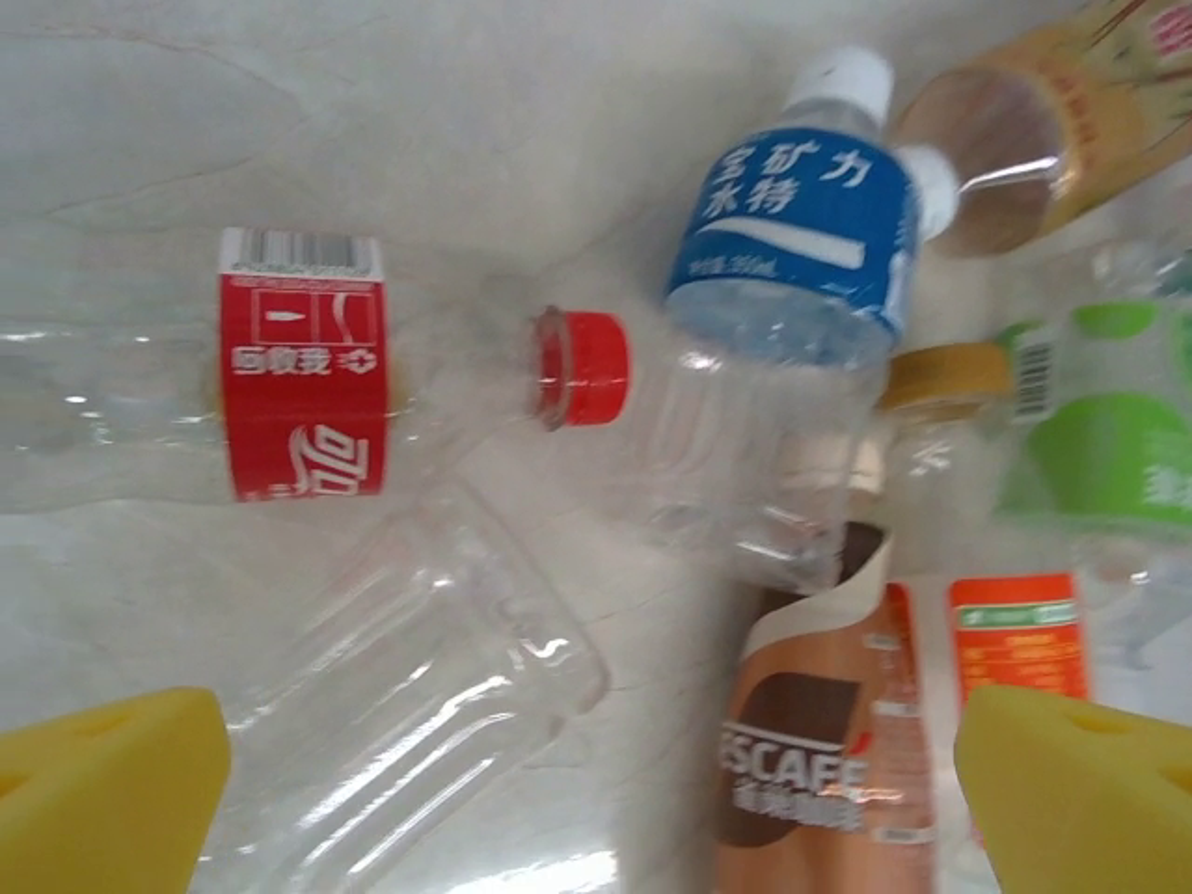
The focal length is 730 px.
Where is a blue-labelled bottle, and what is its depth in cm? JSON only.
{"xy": [812, 218], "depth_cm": 18.6}
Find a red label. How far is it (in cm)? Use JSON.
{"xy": [304, 364], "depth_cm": 14.1}
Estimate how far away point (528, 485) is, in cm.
21.8
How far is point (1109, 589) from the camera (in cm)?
23.9
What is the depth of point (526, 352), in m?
0.220
